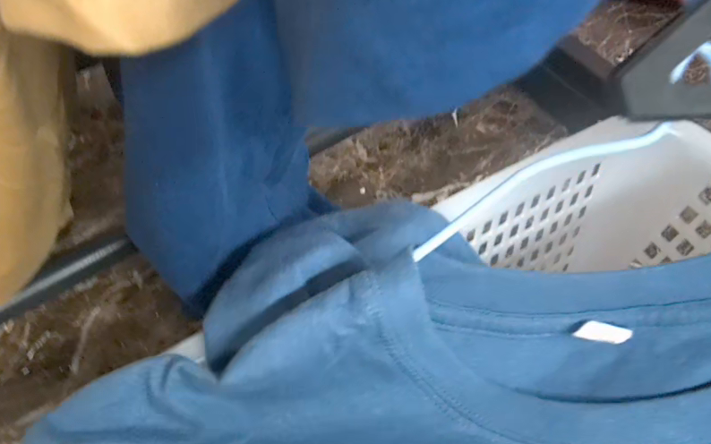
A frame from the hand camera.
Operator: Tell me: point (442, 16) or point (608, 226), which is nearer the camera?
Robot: point (442, 16)
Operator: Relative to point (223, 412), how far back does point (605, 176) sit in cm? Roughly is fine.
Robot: 13 cm
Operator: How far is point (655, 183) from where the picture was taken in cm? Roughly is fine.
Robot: 35 cm
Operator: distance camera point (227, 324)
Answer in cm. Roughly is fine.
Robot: 23 cm
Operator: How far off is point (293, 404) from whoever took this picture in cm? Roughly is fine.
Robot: 22 cm
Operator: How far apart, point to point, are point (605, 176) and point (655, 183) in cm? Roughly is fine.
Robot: 3 cm
